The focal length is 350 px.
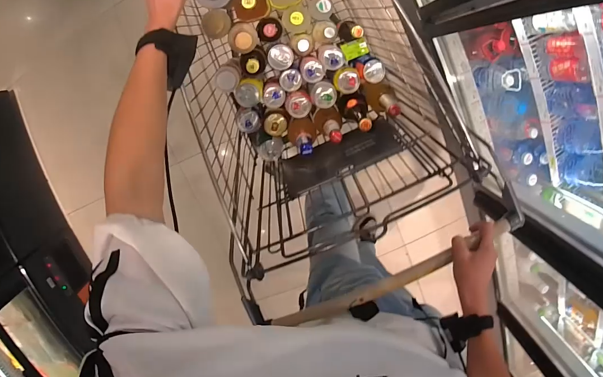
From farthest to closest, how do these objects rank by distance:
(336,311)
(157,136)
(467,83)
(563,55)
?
(467,83), (563,55), (336,311), (157,136)

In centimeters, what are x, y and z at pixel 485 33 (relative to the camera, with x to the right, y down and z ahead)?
(60.6, -48.3, 92.1)

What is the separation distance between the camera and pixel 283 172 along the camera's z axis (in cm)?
81.9

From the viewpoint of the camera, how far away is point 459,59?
0.936 meters

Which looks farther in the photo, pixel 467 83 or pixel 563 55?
pixel 467 83

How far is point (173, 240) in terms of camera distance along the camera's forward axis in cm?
27.3

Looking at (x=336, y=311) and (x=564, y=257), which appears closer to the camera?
(x=336, y=311)

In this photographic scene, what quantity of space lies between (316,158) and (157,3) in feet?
1.589

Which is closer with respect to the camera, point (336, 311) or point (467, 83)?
point (336, 311)

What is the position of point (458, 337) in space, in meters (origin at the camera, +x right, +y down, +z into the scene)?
(0.251, 0.255, 0.489)

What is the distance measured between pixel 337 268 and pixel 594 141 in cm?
76.9

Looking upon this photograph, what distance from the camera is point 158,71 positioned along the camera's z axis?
0.381m

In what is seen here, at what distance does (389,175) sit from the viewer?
123.0 cm

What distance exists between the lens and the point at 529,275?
113.0 cm

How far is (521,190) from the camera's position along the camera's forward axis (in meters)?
0.986

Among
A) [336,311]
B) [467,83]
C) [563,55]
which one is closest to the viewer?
[336,311]

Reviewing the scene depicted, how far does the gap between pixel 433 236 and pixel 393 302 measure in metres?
1.004

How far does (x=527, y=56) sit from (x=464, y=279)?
25.76 inches

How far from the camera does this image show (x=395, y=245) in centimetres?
152.1

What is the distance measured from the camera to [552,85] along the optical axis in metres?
0.760

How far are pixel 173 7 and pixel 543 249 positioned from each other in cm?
94.8

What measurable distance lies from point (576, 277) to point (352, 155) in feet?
2.051

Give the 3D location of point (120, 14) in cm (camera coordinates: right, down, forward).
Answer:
(-83.0, -74.2, 124.4)
